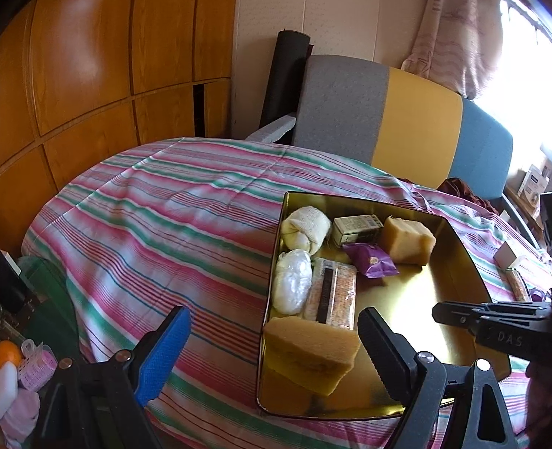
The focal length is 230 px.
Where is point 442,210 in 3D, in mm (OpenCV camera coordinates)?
(377, -42, 418)

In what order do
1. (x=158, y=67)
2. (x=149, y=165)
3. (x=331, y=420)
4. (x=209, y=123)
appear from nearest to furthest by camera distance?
(x=331, y=420)
(x=149, y=165)
(x=158, y=67)
(x=209, y=123)

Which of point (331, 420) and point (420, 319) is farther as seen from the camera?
point (420, 319)

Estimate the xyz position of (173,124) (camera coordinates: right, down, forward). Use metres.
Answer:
(-0.459, -0.465, 0.894)

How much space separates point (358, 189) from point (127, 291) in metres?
0.439

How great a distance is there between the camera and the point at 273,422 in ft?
0.443

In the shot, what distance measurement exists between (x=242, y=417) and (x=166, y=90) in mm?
1060

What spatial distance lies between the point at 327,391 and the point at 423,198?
17.18 inches

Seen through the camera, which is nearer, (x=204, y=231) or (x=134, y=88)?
(x=204, y=231)

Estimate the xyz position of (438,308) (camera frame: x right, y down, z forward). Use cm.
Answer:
(14.9, 7.2, 15.8)

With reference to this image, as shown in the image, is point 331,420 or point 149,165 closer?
point 331,420

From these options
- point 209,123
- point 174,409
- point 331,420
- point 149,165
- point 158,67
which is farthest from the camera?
point 209,123

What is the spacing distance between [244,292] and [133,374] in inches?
7.52

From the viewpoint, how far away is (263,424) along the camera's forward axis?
0.438 ft

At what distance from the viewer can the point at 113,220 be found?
0.319 metres

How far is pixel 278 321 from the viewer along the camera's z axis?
0.156 metres

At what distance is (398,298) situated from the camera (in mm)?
246

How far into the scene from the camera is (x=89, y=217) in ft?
1.070

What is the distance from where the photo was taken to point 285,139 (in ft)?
3.419

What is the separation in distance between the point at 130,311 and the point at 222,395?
0.138m

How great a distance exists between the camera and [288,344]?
0.141 m

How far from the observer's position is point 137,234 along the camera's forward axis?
29.4 centimetres

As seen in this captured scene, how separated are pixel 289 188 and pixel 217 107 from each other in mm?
1000
